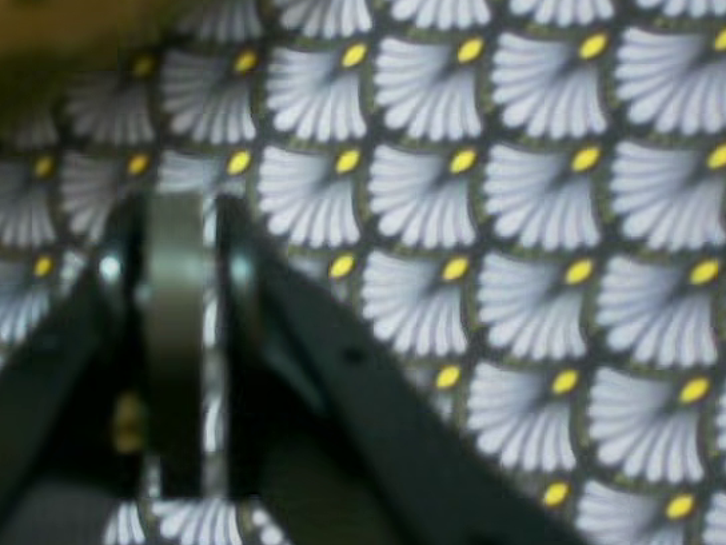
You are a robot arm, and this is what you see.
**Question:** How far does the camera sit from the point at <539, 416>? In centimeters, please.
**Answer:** about 19.6 centimeters

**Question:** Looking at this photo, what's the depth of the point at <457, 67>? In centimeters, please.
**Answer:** about 19.6 centimeters

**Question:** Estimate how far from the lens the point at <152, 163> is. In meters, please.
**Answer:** about 0.195 meters

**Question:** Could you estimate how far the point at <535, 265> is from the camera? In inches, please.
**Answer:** about 7.7 inches

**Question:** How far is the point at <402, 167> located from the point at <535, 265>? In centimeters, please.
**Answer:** about 4.1 centimeters

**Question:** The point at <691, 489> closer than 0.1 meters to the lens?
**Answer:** no

